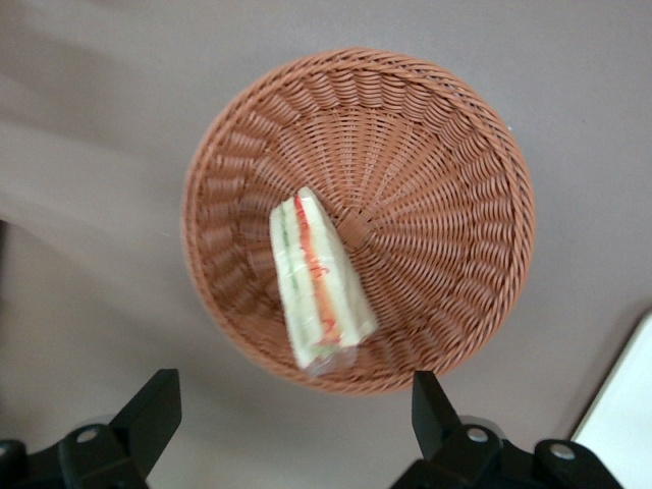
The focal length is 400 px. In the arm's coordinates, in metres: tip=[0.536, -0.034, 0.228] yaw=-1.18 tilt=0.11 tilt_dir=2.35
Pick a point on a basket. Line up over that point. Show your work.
Basket: pixel (413, 165)
Spot straight below the gripper: (330, 280)
Error right in the picture ≈ 0.067 m
Error up in the picture ≈ 0.085 m
Picture right, in the arm's axes = (cos(yaw), sin(yaw)) = (cos(-1.18), sin(-1.18)) = (0.381, -0.925)
Picture up, in the arm's axes = (-sin(yaw), cos(yaw)) = (0.925, 0.381)
Move = error right · picture right + error up · picture up = 0.067 · (0.381, -0.925) + 0.085 · (0.925, 0.381) = (0.104, -0.030) m
New position = tip + move = (0.536, -0.034) + (0.104, -0.030) = (0.640, -0.064) m
Length of the move = √(0.104² + (-0.030)²) = 0.108 m
Already lined up (within 0.02 m)? 0.108 ≥ 0.02, so no
